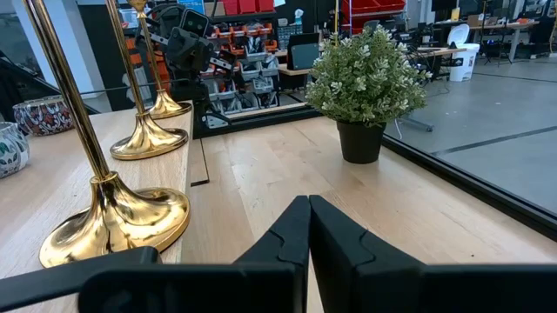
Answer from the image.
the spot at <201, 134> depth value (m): 0.732
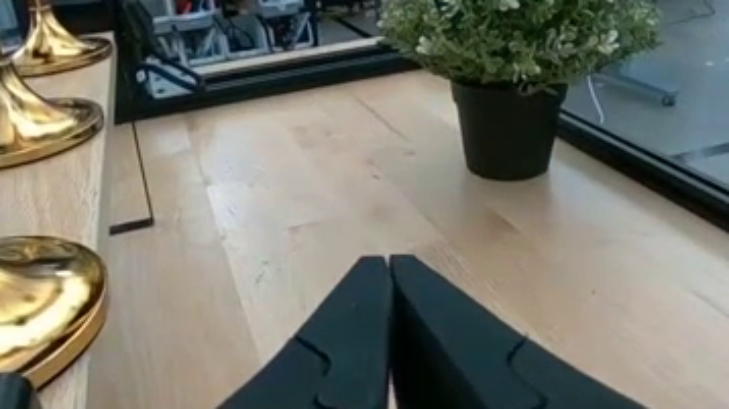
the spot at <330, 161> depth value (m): 0.572
